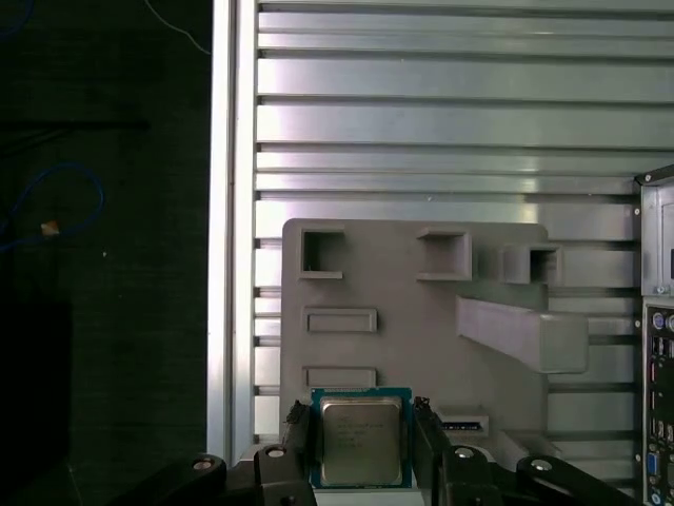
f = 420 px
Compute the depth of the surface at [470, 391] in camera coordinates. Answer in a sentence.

Looking through the camera, the surface at [470, 391] is about 13.2in away.

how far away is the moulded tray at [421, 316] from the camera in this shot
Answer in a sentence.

The moulded tray at [421, 316] lies at roughly 13.2in from the camera.

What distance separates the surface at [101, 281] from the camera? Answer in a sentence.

Measured from the camera, the surface at [101, 281] is 46.3in away.

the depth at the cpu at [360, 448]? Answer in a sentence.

The depth of the cpu at [360, 448] is 5.8in.

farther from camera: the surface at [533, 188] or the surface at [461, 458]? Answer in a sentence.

Of the surface at [533, 188] and the surface at [461, 458], the one sitting further away is the surface at [533, 188].

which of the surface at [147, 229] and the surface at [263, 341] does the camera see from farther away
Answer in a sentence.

Of the surface at [147, 229] and the surface at [263, 341], the one sitting further away is the surface at [147, 229].

